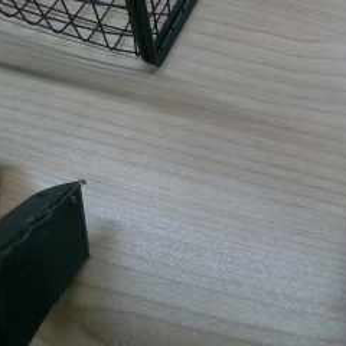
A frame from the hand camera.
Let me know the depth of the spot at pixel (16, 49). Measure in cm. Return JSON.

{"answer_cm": 14.5}

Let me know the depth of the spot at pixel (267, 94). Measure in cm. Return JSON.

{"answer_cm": 12.0}

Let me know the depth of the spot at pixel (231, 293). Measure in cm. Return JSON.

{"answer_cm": 9.0}

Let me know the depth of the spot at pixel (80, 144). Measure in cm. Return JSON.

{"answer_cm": 11.9}

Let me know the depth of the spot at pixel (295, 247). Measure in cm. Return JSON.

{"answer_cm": 9.3}

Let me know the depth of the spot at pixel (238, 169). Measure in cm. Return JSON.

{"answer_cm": 10.7}

